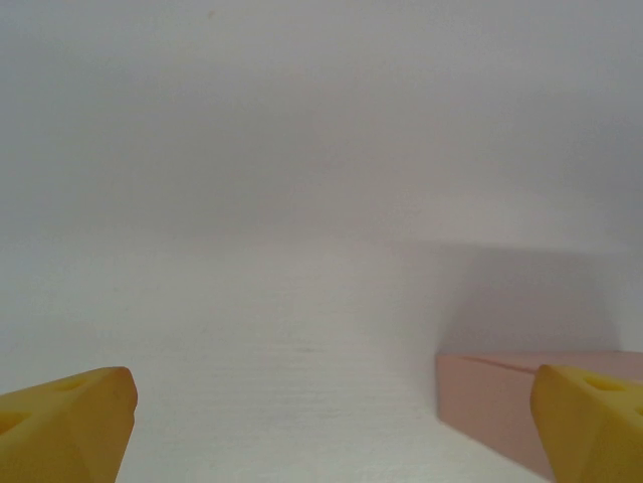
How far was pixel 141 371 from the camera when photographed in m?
0.202

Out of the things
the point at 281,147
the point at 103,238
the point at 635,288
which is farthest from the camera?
the point at 635,288

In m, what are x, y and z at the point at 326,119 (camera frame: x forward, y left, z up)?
(0.254, -0.005, 0.079)

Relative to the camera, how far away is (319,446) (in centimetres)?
21.7

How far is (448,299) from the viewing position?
9.94 inches

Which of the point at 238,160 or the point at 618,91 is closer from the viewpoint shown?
the point at 238,160

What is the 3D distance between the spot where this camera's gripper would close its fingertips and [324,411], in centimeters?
14.2

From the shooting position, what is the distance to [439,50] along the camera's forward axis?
0.938 ft

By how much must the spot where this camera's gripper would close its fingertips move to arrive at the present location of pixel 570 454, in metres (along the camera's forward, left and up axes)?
(-0.013, -0.050, -0.009)

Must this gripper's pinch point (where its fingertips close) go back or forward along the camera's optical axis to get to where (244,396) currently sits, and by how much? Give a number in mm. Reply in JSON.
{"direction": "forward", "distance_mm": 119}

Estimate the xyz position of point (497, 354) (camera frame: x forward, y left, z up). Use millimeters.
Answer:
(241, -110, -69)

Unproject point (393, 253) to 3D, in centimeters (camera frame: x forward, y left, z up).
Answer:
(24.9, -4.7, -0.7)

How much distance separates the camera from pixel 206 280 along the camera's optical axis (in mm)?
218

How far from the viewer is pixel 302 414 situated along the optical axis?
0.218m

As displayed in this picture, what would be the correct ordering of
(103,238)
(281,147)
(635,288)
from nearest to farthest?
(103,238), (281,147), (635,288)

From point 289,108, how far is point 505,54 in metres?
0.181

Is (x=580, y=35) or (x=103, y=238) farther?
(x=580, y=35)

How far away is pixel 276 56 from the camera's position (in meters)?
0.253

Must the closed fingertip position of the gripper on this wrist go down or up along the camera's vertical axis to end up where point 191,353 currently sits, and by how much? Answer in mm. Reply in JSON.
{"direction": "down", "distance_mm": 25}

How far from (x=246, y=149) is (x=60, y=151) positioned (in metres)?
0.100

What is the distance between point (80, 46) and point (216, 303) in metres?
0.166

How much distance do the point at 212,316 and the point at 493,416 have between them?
0.493 ft

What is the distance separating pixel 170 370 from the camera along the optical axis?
0.674 ft

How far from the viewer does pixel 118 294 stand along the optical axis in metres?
0.206

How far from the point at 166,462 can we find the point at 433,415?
0.498ft

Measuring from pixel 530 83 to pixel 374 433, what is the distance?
0.915 ft

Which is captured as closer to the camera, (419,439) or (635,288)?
(419,439)
